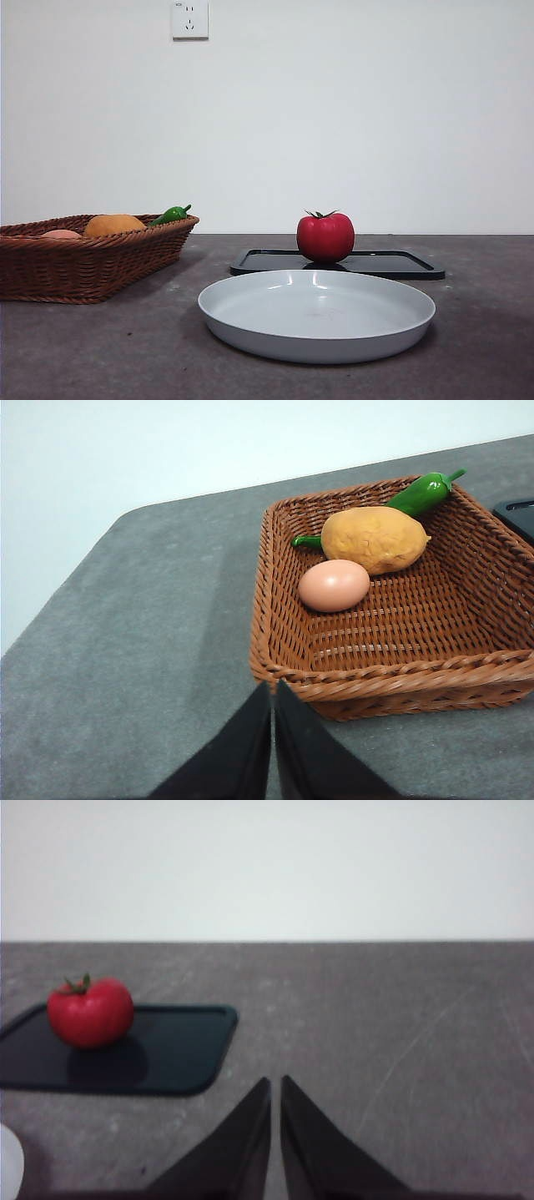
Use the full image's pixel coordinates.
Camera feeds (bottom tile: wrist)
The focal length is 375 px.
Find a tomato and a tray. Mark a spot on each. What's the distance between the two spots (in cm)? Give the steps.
Tomato: at (90, 1013), depth ≈ 36.9 cm
Tray: at (185, 1050), depth ≈ 39.2 cm
Gap across the image ≈ 9.5 cm
Depth gap = 39.2 - 36.9 = 2.3 cm
Distance = √(gap across the image² + depth gap²) = √(9.5² + 2.3²) = 9.8 cm
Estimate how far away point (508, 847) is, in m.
0.617
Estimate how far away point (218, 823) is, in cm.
63.5
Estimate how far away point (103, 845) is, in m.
0.667
